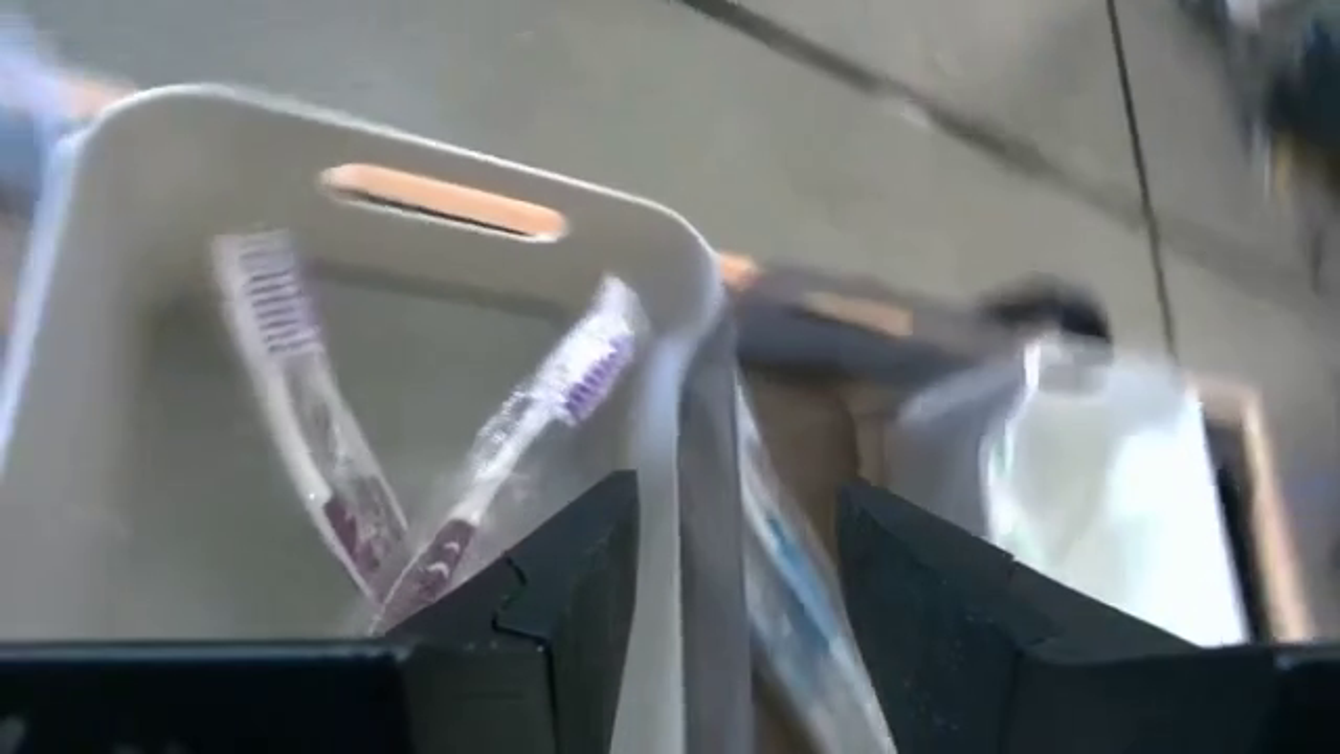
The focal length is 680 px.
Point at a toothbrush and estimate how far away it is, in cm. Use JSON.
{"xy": [327, 457], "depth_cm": 15.9}
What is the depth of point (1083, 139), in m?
2.343
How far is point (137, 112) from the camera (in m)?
0.121
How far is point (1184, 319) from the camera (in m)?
2.425
